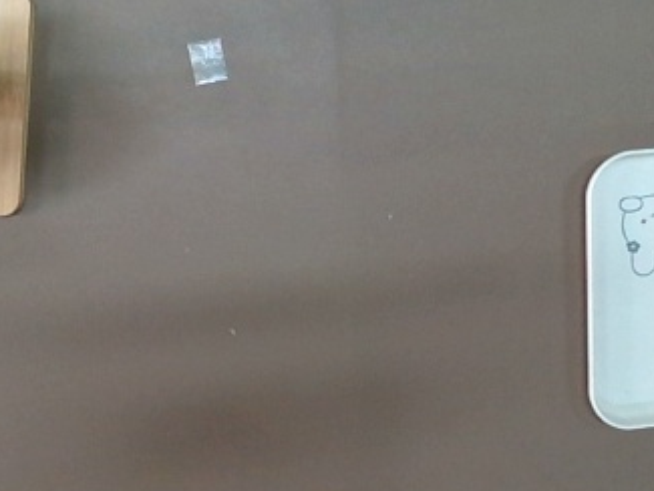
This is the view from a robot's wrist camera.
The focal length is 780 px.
dist point x=614, y=226 to point x=178, y=373? Measure in millimetres. Just the number. 353
What's the depth of point x=489, y=429 in this frame? Measure in millimetres. Just the number. 621
how far between point x=630, y=268 and point x=612, y=200
Measure in millimetres. Just the number. 56
Give the depth of point x=242, y=481 relative to the camera. Measure in millimetres. Just the number. 606
